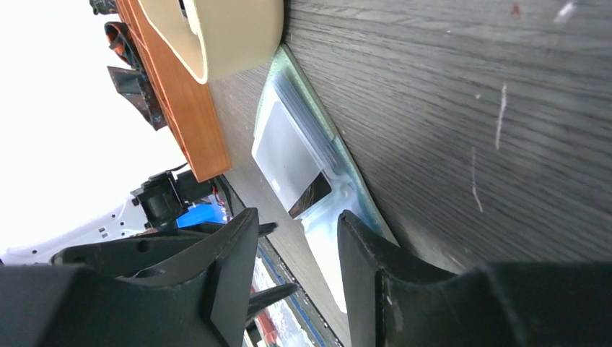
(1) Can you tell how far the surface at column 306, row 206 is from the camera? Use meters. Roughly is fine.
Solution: It's roughly 0.19 m from the lens.
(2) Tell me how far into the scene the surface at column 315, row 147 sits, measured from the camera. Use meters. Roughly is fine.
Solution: Roughly 0.15 m from the viewpoint.
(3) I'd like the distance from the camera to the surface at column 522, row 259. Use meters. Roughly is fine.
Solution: Depth: 0.09 m.
